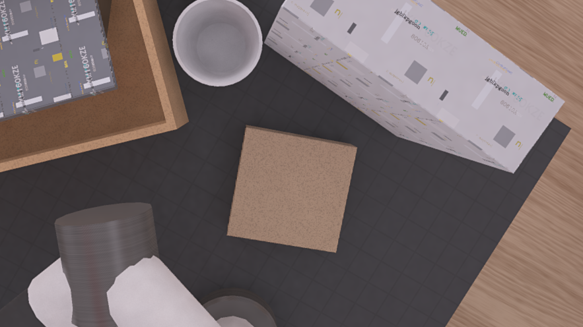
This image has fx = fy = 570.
| point column 257, row 236 depth (from camera) | 63.6 cm |
| closer to camera (point column 27, row 34 vs the cup at column 217, row 41) | point column 27, row 34 |
| sensor-to-box at column 291, row 189 distance | 63.2 cm |
| camera range to point column 563, row 154 | 168.1 cm |
